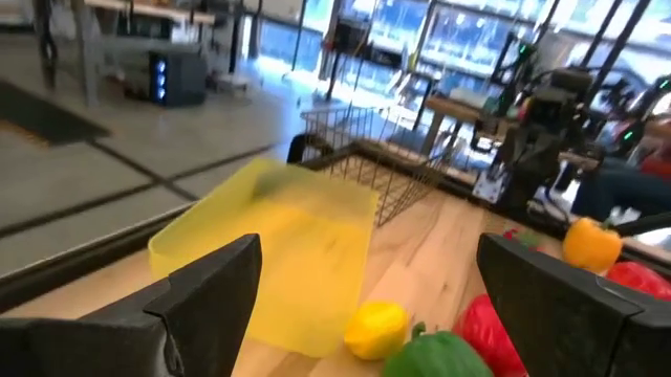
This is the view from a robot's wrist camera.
To line up the gripper with the green pepper near [446, 354], which way, right or left, should the green pepper near [446, 354] be moved in the camera's view?
Left.
If this image is rotated 90 degrees clockwise, would the green pepper near [446, 354] end up above or below the gripper?
Below.
